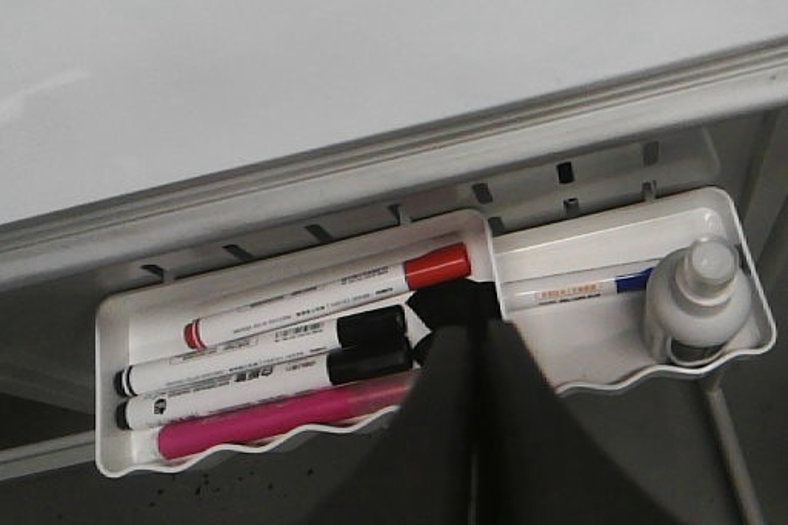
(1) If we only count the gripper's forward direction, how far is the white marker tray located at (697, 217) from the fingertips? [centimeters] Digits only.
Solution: 24.7
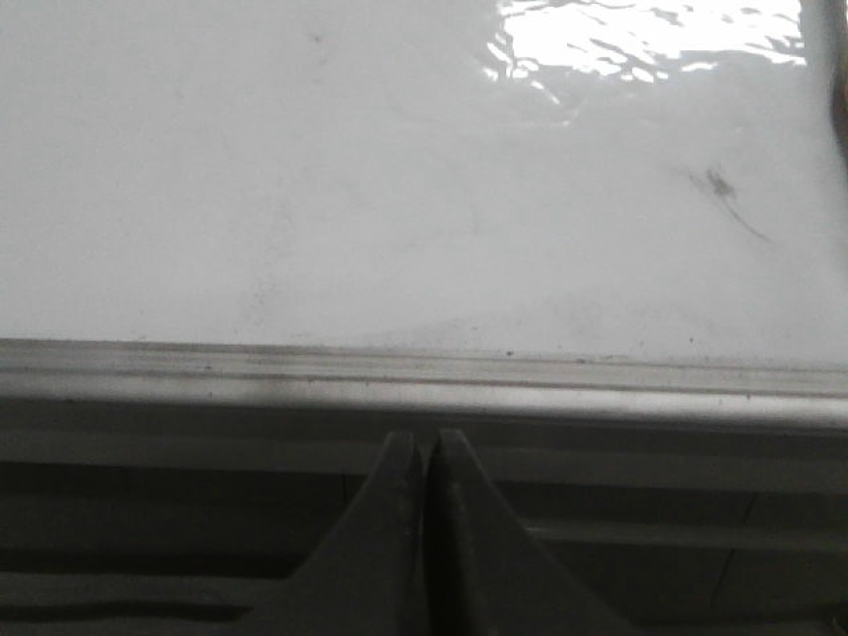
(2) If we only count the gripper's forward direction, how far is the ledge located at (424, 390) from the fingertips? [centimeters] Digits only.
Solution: 8.9
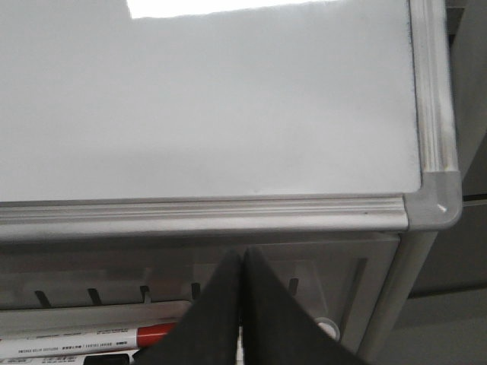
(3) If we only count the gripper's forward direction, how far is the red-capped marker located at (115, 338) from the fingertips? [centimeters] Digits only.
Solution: 13.0
